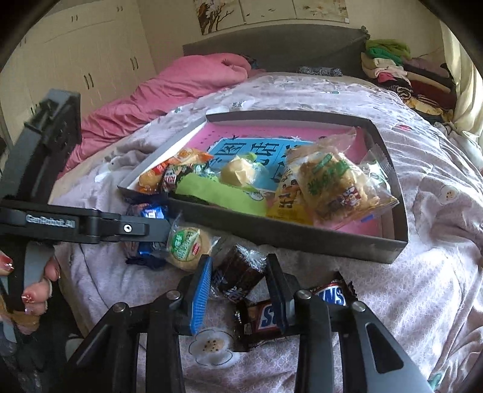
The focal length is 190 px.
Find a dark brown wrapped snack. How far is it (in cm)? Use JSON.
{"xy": [238, 277], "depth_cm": 10.4}
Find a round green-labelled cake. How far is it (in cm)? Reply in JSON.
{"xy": [187, 245], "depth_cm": 13.2}
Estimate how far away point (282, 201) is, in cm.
13.7
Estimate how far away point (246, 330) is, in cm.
10.2
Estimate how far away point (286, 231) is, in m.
0.117
